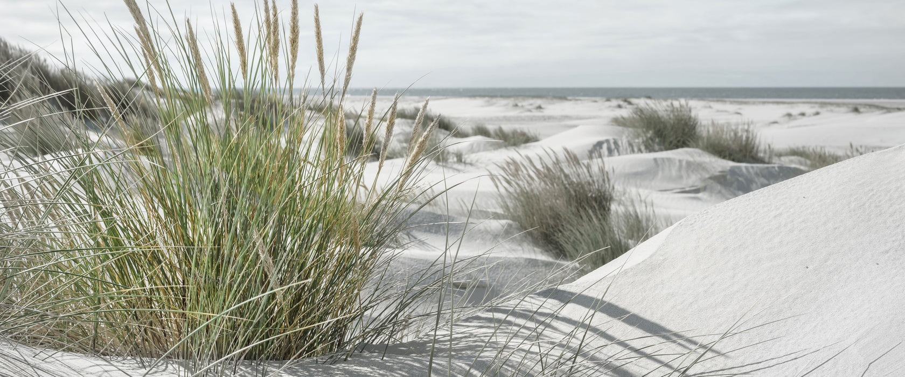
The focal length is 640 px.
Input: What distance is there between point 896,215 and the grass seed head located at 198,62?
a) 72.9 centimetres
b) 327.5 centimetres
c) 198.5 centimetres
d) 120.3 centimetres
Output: c)
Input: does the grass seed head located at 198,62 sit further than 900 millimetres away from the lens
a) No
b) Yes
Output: b)
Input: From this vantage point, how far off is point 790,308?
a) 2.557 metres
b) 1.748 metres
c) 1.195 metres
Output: b)
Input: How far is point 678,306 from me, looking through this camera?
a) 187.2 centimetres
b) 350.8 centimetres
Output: a)
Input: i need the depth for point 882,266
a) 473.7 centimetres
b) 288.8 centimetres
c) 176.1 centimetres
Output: c)
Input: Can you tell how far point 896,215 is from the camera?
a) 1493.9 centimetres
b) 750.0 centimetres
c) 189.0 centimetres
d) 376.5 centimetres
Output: c)
